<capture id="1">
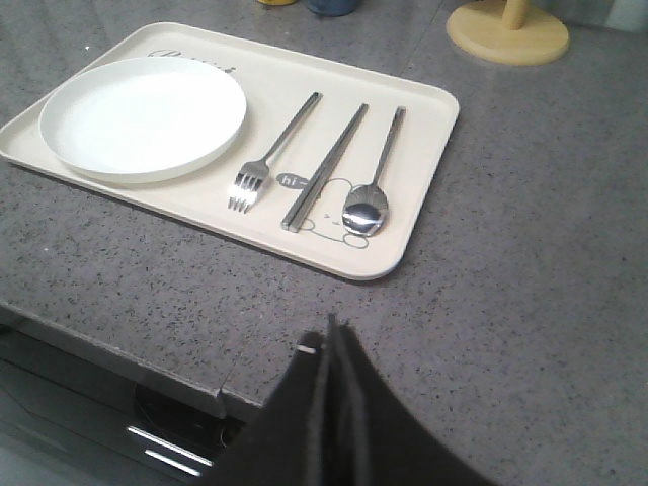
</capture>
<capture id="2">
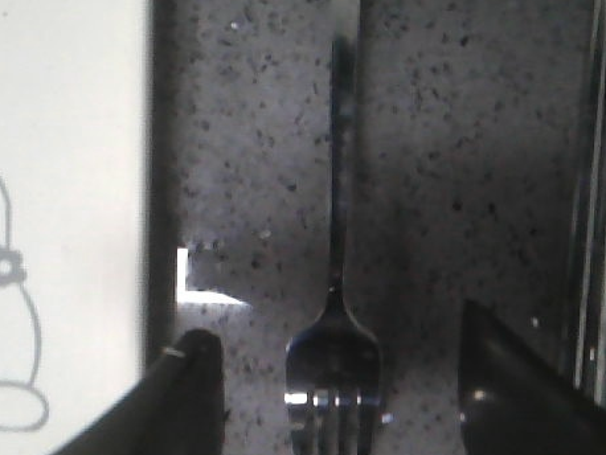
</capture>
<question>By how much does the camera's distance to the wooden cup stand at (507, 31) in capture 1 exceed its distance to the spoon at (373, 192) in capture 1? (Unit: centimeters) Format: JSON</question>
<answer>{"estimate_cm": 19.8}</answer>
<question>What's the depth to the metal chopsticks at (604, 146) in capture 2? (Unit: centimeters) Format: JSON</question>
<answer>{"estimate_cm": 16.3}</answer>
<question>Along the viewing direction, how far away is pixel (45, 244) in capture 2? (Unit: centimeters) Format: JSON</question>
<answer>{"estimate_cm": 17.7}</answer>
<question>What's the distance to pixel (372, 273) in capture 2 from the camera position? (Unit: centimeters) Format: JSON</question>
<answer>{"estimate_cm": 17.2}</answer>
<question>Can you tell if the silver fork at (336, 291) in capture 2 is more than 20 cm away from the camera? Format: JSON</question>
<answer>{"estimate": false}</answer>
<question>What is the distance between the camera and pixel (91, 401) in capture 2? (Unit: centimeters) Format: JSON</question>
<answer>{"estimate_cm": 18.1}</answer>
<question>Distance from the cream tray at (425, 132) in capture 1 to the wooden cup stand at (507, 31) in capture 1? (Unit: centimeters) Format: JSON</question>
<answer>{"estimate_cm": 22.7}</answer>
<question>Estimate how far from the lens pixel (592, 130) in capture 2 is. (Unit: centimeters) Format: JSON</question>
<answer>{"estimate_cm": 16.3}</answer>
